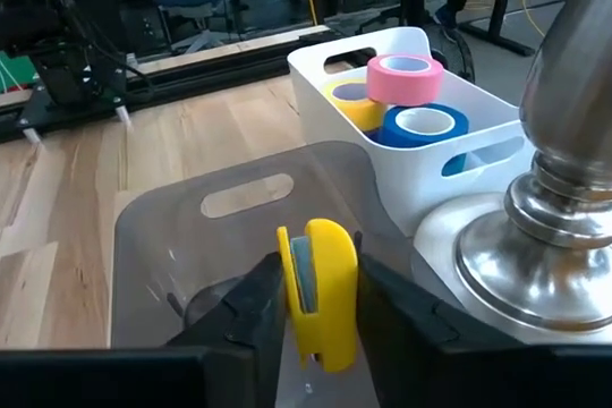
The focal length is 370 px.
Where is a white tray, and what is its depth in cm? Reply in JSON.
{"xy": [486, 143], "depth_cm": 21.3}
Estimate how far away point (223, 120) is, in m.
0.431
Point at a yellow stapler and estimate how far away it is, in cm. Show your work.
Pixel: (323, 288)
Edges: (313, 219), (336, 371)
Size in pixels = √((336 - 313)² + (371 - 219)²) = 154 px
Physical size ≈ 4.2 cm
Distance from the camera = focal length × physical size / size in pixels = 370 × 4.2 / 154 = 10.1 cm
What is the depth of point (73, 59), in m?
0.419
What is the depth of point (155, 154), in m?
0.387
